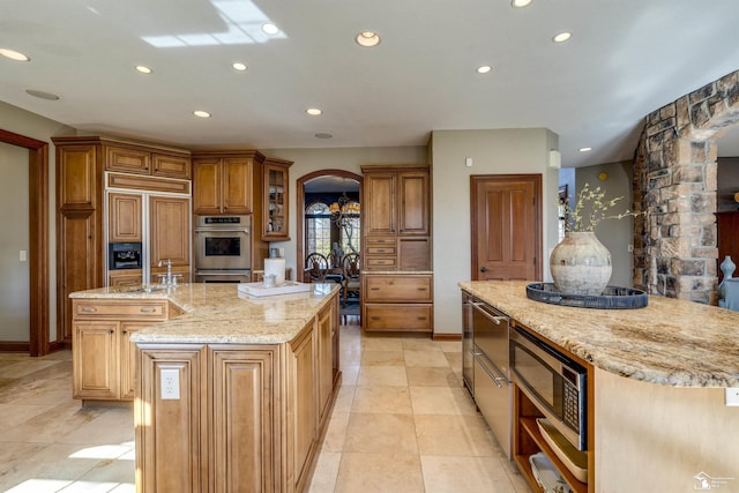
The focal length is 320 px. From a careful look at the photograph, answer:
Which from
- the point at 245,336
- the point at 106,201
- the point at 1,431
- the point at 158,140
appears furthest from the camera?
the point at 158,140

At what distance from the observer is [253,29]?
208 centimetres

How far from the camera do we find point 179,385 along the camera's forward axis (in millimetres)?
1262

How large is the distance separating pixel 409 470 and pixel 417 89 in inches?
114

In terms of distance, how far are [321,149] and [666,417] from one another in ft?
15.1

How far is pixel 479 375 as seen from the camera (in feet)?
6.97

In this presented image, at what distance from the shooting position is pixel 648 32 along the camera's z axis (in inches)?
83.2

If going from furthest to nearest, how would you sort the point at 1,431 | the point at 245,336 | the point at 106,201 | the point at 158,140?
1. the point at 158,140
2. the point at 106,201
3. the point at 1,431
4. the point at 245,336

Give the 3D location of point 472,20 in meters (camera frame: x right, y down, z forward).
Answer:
(0.65, -1.42, 1.98)

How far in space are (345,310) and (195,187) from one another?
309cm

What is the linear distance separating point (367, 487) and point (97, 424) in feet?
6.26

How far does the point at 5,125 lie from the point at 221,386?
4049mm

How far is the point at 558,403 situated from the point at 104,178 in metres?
4.63

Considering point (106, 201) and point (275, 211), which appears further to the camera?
point (275, 211)

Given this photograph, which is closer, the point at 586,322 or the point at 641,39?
the point at 586,322

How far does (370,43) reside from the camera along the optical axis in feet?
7.27

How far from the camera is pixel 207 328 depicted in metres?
1.32

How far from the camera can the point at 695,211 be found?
3.30 m

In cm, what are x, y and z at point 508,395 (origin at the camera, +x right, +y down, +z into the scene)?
(72, 77, 163)

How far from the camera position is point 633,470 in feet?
3.09

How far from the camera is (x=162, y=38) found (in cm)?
218

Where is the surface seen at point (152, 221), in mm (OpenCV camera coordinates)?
(-2635, -309, 3854)

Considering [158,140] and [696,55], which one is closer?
[696,55]
